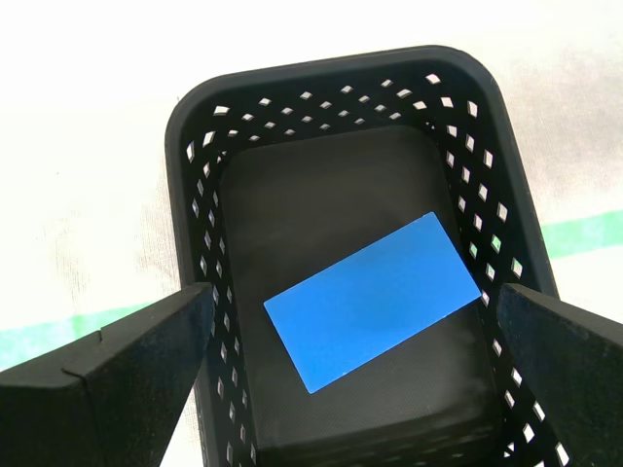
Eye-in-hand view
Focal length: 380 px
**How far does the camera sit from the point at 31,327? A rough figure will do. Spell it out.**
Nineteen centimetres

**How far does the camera sit from the point at 210,312? A rough figure will do. Spell it out.**
Ten centimetres

**How far does the camera sit from the point at 333,204? A rough figure will do. Spell it out.**
Twenty centimetres

**How far does the camera sit from the point at 364,328? A rough figure will do. Spell it out.**
Fifteen centimetres

**How far does the camera sit from the point at 303,26? A rough figure will do. Spell it out.**
Twenty-two centimetres

**How far does the camera sit from the point at 88,311? A rough figure will do. Spell it out.**
Nineteen centimetres

**depth from camera for the point at 357,64
A rough figure will do. Spell it out.**
Sixteen centimetres

